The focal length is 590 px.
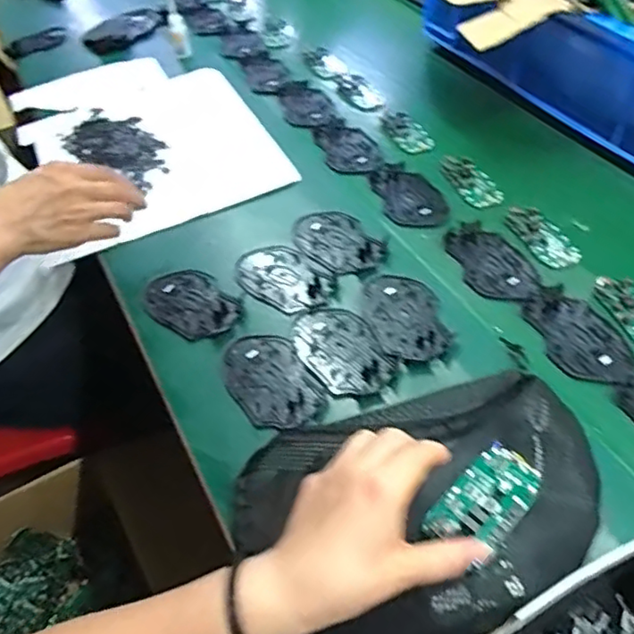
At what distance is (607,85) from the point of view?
0.693 meters

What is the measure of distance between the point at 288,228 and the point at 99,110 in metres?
0.400

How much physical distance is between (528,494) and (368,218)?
14.56 inches

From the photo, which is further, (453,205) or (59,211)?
(453,205)

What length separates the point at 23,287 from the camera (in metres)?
0.724

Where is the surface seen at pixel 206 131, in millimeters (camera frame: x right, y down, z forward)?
(-153, -256, 821)

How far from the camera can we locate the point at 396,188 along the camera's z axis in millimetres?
724

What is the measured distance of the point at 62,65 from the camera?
1.011m

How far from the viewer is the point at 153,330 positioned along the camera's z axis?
0.604 m

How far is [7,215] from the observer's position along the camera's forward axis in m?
0.498

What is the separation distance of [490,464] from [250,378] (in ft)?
0.750

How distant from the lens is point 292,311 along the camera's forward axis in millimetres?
598

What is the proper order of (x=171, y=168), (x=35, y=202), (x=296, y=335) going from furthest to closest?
(x=171, y=168), (x=296, y=335), (x=35, y=202)

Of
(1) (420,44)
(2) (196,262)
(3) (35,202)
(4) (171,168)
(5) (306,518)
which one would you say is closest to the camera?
(5) (306,518)

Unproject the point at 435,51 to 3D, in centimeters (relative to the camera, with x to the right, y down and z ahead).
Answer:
(19.4, -43.5, 97.2)

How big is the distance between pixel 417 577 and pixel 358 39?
1.830 metres

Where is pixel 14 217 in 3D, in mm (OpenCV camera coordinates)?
(-256, -84, 503)

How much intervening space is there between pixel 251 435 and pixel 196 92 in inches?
23.25

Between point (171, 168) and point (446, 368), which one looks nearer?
point (446, 368)

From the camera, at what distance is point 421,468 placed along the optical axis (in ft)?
1.208

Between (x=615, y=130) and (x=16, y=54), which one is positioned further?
(x=16, y=54)

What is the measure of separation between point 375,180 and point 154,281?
297mm

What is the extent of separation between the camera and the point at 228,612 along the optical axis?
33.5 cm
